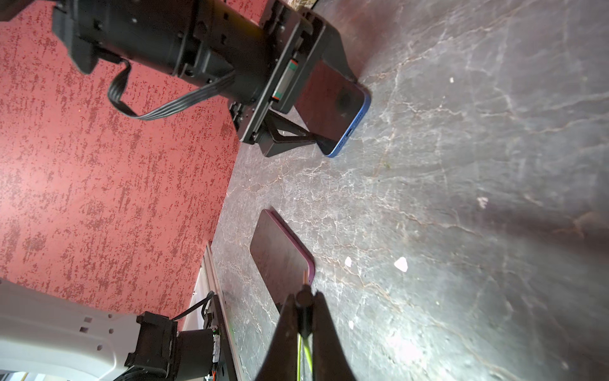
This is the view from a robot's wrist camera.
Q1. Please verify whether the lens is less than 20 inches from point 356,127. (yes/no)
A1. Yes.

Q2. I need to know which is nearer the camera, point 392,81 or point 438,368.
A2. Point 438,368.

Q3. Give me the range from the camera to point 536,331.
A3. ~3.6 inches.

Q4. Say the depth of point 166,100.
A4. ~20.3 inches.

